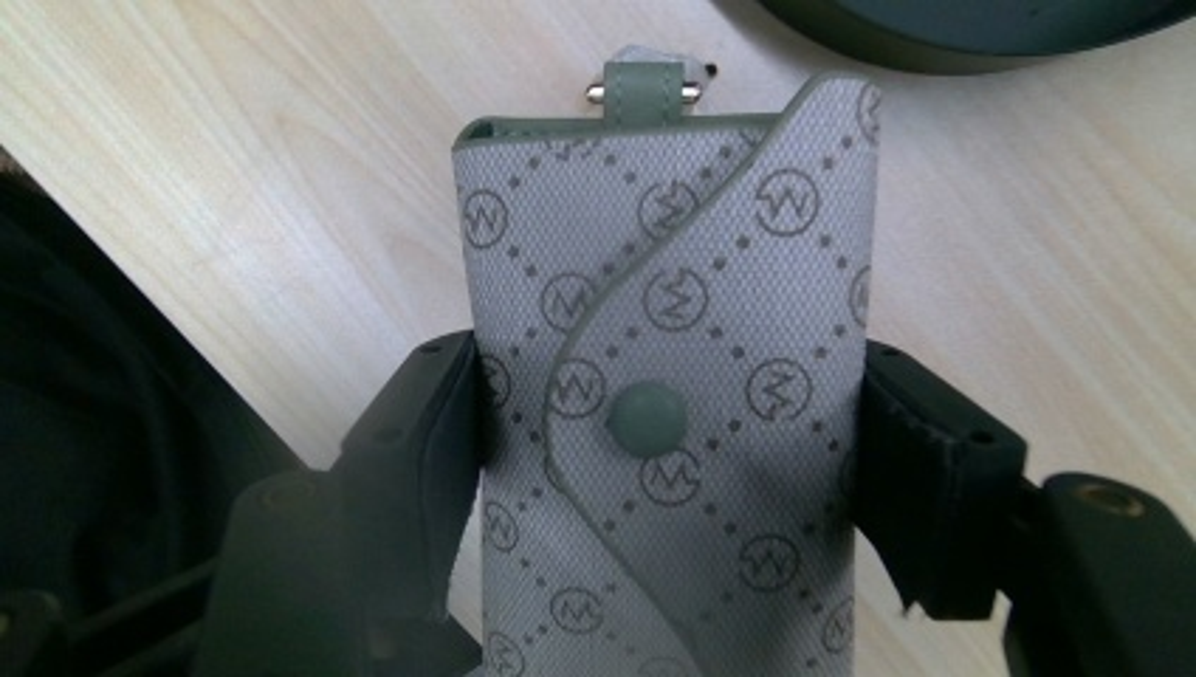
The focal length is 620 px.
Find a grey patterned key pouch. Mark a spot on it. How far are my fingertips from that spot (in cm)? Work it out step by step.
Where the fingertips would meet: pixel (645, 373), depth ≈ 11.2 cm
Grey patterned key pouch: pixel (667, 229), depth ≈ 7.9 cm
Forward = object depth − fingertip depth = 7.9 − 11.2 = -3.3 cm
Right of the fingertips ≈ 0.0 cm
Down from the fingertips ≈ -2.0 cm
Total distance = √(forward² + right² + down²) = √((-3.3)² + 0.0² + (-2.0)²) = 3.9 cm
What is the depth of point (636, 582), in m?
0.085
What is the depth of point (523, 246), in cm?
8.2
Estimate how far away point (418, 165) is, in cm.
16.4
